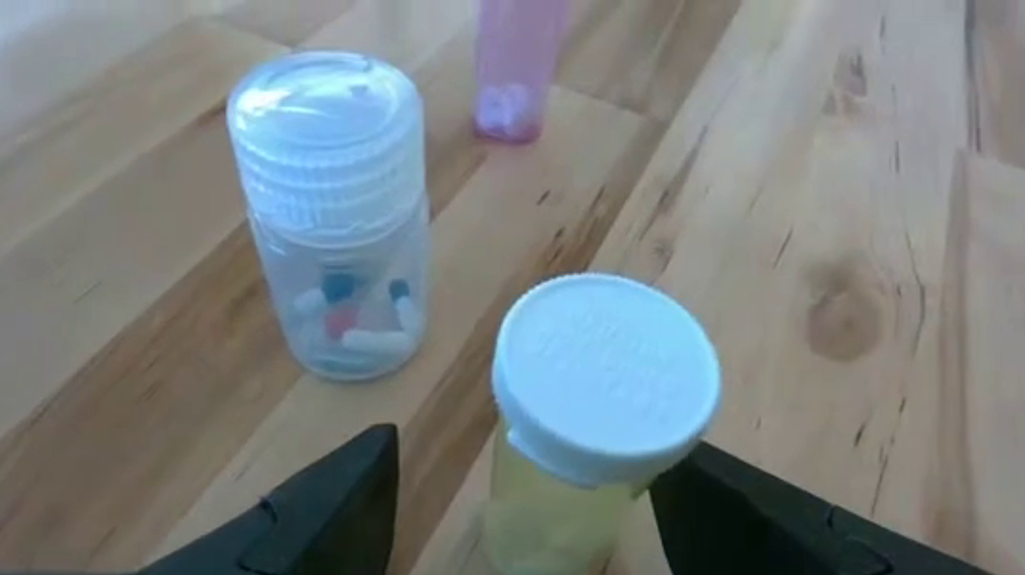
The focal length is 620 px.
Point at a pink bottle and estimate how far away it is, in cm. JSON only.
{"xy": [515, 69], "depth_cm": 17.3}
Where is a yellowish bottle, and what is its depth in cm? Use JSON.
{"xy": [599, 430], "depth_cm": 6.5}
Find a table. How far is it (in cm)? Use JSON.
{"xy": [90, 249], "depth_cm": 15.9}
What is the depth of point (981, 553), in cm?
12.5
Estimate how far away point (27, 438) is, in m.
0.13
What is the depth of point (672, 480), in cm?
9.6
